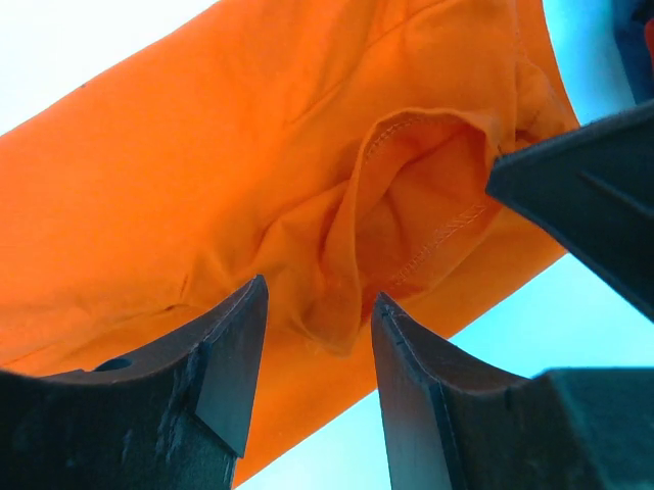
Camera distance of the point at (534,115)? 0.201m
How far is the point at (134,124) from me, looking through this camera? 0.177m
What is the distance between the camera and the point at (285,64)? 0.185m
